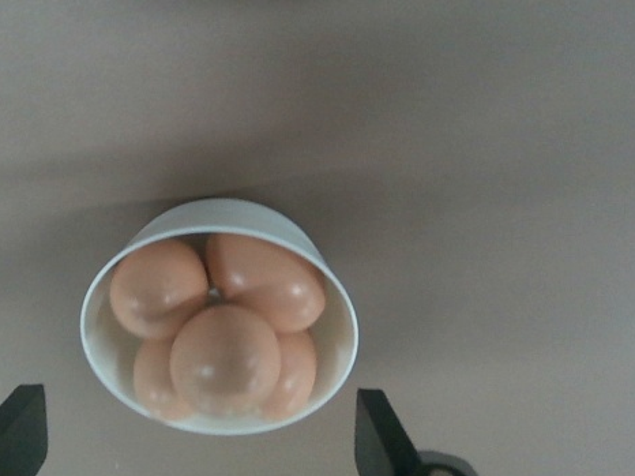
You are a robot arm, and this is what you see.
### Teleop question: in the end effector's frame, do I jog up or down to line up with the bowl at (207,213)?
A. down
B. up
B.

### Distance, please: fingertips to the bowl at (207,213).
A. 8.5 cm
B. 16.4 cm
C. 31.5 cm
A.

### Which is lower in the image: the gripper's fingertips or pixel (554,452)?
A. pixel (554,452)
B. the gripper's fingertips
A.

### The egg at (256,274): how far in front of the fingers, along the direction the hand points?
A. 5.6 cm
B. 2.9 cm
A.

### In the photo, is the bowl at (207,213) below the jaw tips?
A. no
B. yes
A.

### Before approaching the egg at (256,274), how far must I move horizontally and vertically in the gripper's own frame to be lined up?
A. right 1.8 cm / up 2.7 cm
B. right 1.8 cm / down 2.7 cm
A.

